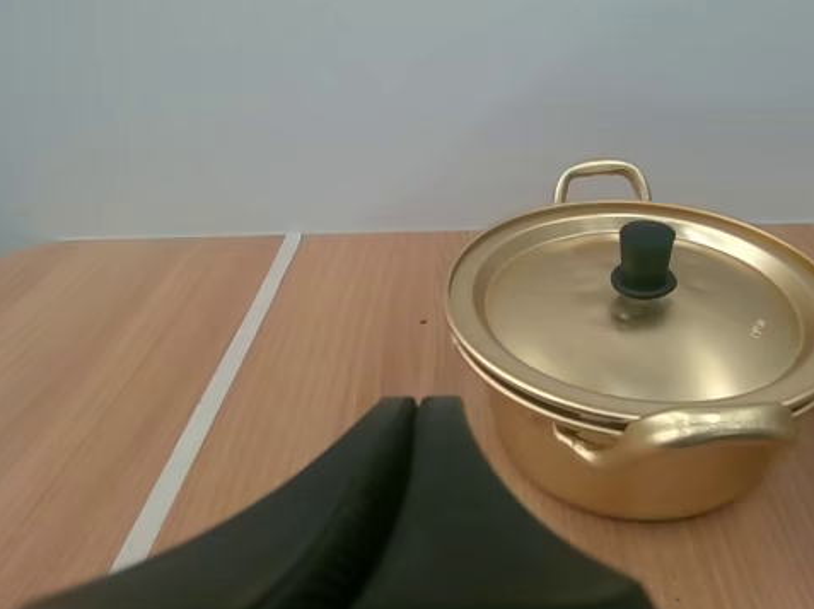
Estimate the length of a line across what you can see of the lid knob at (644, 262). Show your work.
Real span ≈ 3.3 cm
Edges: (644, 220), (644, 299)
Span in pixels = 299 - 220 = 79 px
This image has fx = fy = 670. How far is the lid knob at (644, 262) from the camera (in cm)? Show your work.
Distance = focal length · real span / span in pixels = 670 · 3.3 / 79 = 28.0 cm
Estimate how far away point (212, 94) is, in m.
0.440
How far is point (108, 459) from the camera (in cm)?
30.5
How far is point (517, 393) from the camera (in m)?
0.242
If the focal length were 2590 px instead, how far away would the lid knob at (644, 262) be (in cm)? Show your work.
Distance = focal length · real span / span in pixels = 2590 · 3.3 / 79 = 108.2 cm
